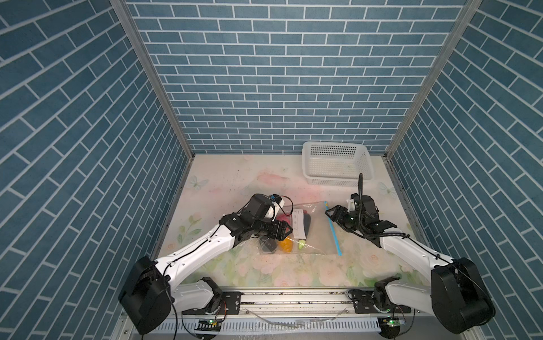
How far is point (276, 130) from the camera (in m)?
1.138
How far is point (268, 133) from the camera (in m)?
1.156
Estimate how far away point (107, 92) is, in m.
0.673
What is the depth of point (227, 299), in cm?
75.5
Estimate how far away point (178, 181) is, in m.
1.157
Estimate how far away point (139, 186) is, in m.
0.827
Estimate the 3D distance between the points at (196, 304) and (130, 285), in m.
0.226
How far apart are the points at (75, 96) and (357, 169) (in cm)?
115.7
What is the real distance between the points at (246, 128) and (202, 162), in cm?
33.4
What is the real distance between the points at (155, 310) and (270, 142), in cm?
93.4
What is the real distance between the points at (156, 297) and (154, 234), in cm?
63.4
